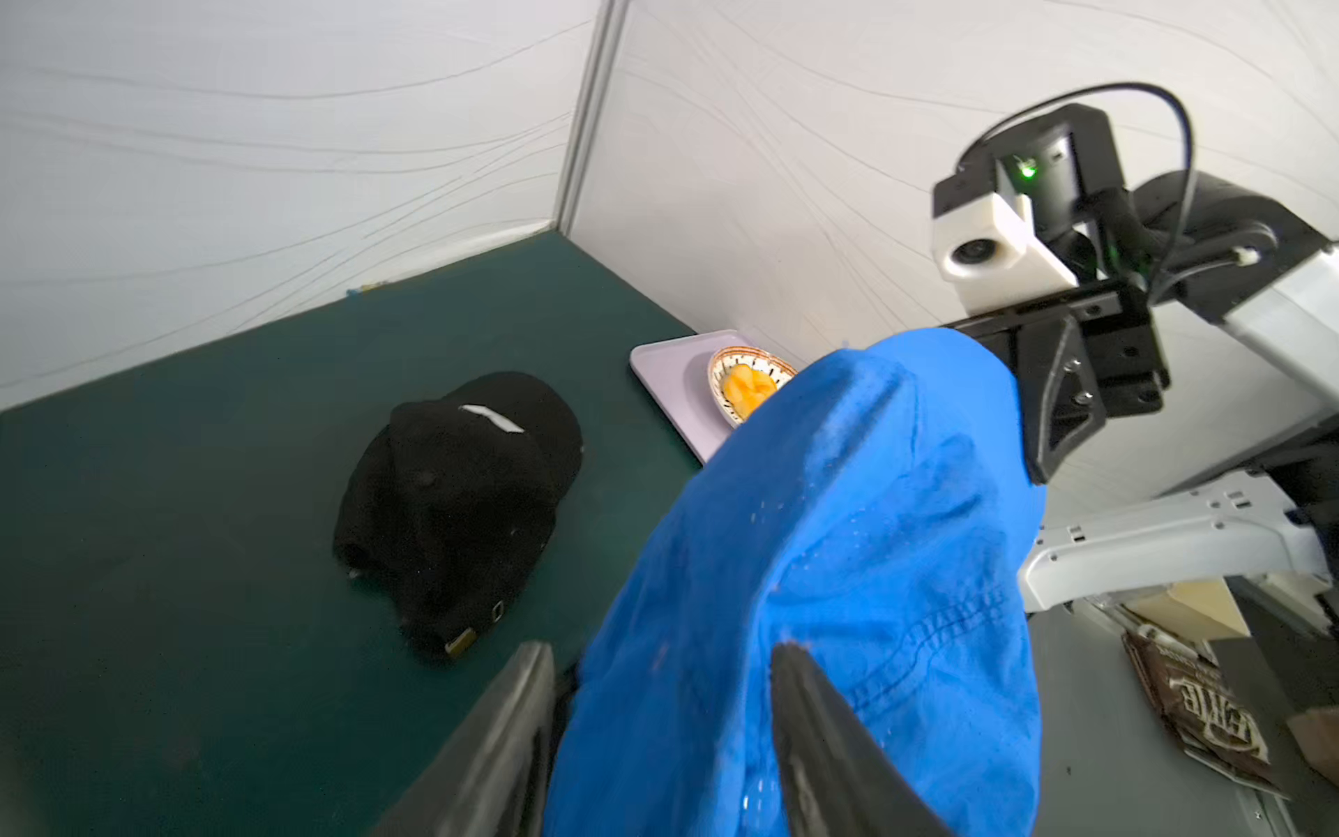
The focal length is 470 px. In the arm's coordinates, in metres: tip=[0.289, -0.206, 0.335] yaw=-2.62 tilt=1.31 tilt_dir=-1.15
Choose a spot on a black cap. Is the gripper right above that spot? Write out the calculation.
Black cap: at (462, 492)
Where the gripper would land: below the picture
Gap right in the picture ~ -0.077 m
Gap up in the picture ~ 0.194 m
Picture right, in the arm's axes = (cos(yaw), sin(yaw)) = (cos(-2.62), sin(-2.62)) = (-0.867, -0.498)
Picture up, in the arm's axes = (-sin(yaw), cos(yaw)) = (0.498, -0.867)
Move = gap right * picture right + gap up * picture up = -0.077 * (-0.867, -0.498) + 0.194 * (0.498, -0.867) = (0.163, -0.130) m
Goal = tip + move = (0.289, -0.206) + (0.163, -0.130) = (0.452, -0.336) m
Length of the move = sqrt(0.163**2 + (-0.130)**2) = 0.208 m
Lined up (within 0.02 m)? 0.208 >= 0.02, so no
